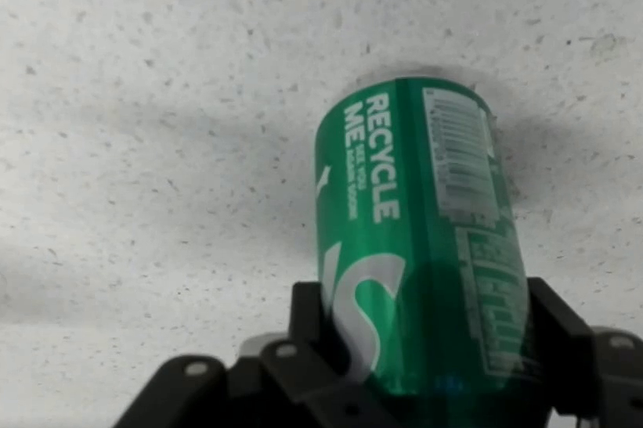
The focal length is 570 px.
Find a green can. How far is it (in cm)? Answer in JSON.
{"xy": [410, 193], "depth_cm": 14.6}
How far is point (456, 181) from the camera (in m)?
0.15
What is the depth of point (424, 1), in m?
0.16
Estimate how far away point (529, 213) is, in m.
0.23
